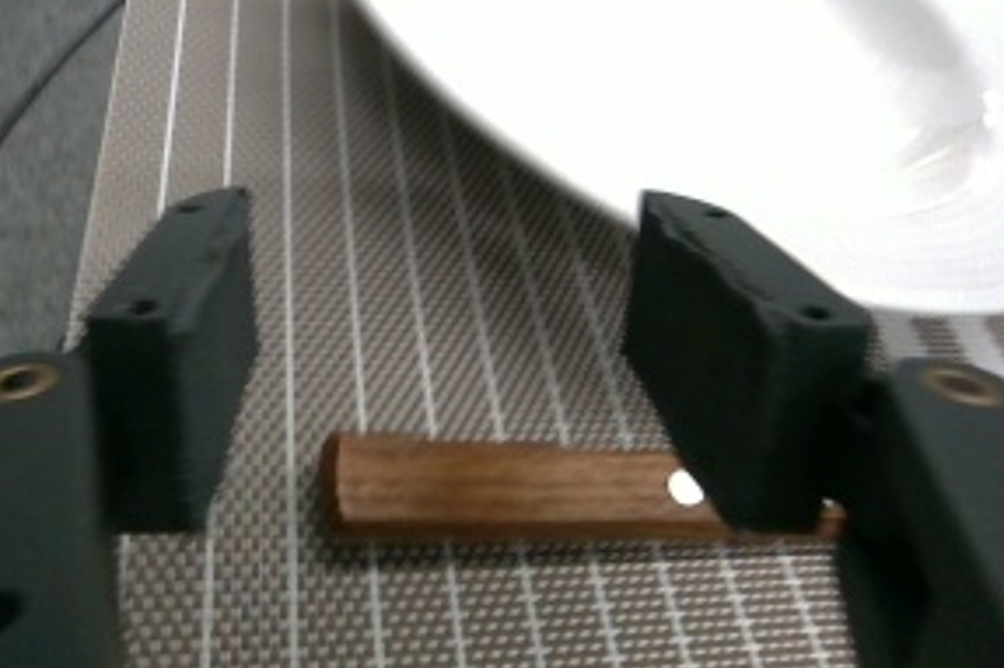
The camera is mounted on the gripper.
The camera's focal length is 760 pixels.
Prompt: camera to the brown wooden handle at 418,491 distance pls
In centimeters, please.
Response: From where the picture was taken, the brown wooden handle at 418,491 is about 11.8 centimeters away.

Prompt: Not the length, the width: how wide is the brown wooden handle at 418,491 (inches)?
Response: Measured across, the brown wooden handle at 418,491 comes to 0.6 inches.

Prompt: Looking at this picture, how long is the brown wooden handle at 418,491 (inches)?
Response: The real-world length of the brown wooden handle at 418,491 comes to approximately 2.3 inches.

